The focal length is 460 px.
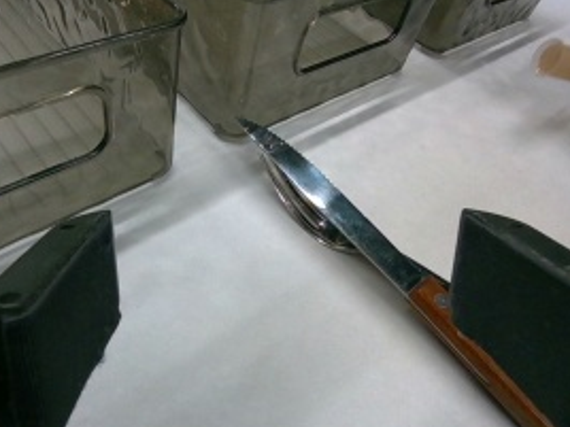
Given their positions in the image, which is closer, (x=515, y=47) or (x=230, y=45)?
(x=230, y=45)

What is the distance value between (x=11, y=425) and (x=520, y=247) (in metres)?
0.09

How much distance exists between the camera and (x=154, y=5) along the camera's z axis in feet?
0.55

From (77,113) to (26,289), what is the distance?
0.18 meters

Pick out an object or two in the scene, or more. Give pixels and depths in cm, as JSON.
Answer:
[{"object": "spoon", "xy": [298, 209], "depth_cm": 20.8}, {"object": "steel knife", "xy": [341, 219], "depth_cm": 19.3}]

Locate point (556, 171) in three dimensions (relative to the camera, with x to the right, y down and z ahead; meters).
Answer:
(0.155, -0.025, 0.276)

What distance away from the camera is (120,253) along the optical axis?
0.590 feet

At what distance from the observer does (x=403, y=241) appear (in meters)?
0.22

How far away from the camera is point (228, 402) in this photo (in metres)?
0.15

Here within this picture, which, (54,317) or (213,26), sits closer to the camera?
(54,317)

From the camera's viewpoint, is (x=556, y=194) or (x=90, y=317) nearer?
(x=90, y=317)

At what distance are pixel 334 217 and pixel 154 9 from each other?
0.11 meters

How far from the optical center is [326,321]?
0.18 metres

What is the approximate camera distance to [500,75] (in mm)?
337

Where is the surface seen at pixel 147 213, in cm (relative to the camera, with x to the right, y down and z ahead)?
(-5.9, 0.0, 19.5)

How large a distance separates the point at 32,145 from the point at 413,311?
7.11 inches

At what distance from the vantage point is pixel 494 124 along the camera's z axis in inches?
11.62

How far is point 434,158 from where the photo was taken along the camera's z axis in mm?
260
